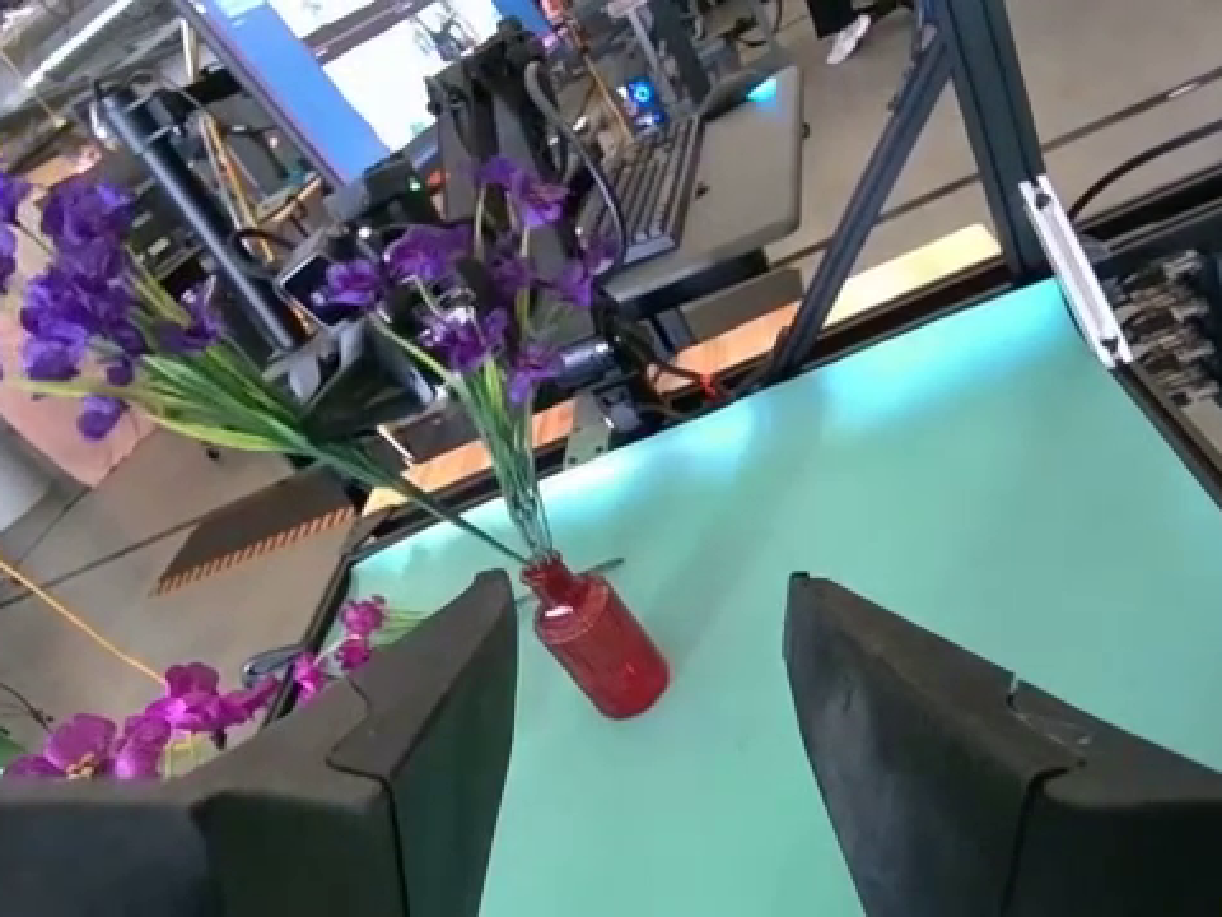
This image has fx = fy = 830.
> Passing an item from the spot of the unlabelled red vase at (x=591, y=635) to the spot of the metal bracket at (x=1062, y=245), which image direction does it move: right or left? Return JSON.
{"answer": "right"}
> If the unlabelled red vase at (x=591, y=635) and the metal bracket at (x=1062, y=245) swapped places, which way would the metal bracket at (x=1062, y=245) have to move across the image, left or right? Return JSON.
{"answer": "left"}
